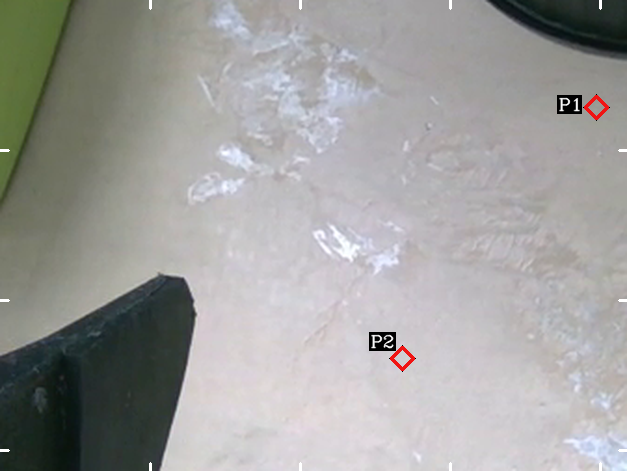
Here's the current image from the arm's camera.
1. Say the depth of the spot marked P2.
The camera is 0.384 meters from the spot marked P2.
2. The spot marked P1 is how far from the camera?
0.351 meters, roughly.
